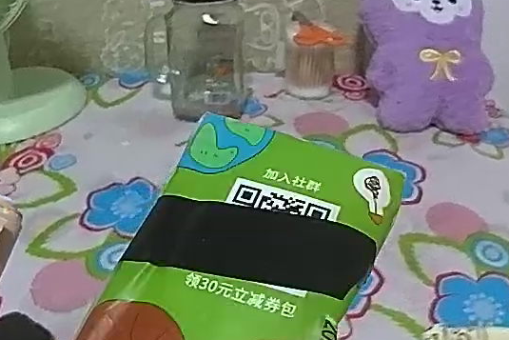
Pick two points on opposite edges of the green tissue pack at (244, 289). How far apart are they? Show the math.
Actual size ≈ 4.6 cm
Endpoints: (124, 250), (341, 321)
Size in the image = √((341 - 124)² + (321 - 250)²) = 228 px
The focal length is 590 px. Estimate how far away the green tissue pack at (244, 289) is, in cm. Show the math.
Depth = focal length × actual size / size in the image = 590 × 4.6 / 228 = 11.9 cm
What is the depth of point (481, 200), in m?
0.46
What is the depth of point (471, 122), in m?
0.54
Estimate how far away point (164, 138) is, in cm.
56.6
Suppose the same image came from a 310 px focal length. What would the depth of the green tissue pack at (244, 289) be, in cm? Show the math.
Depth = focal length × actual size / size in the image = 310 × 4.6 / 228 = 6.3 cm
